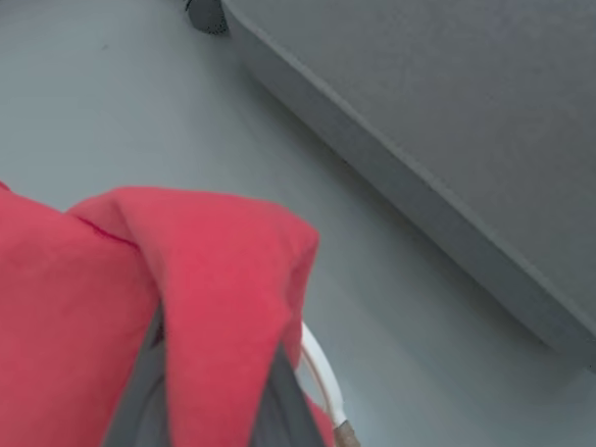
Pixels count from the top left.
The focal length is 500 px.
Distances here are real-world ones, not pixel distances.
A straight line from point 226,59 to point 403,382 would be 41 cm long.
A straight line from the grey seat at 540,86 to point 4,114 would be 47 cm long.
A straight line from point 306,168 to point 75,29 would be 32 cm long.
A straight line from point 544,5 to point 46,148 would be 43 cm long.
